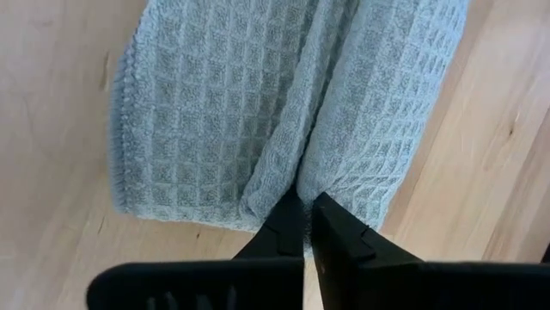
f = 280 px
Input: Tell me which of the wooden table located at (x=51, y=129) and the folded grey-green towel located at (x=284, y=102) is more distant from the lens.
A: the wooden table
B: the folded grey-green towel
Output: B
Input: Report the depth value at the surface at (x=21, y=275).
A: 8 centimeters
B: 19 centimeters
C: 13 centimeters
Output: A
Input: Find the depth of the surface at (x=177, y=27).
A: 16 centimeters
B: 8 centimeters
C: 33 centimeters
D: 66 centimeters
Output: B
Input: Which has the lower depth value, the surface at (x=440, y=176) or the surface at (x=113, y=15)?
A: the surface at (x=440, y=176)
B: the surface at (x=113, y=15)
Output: B
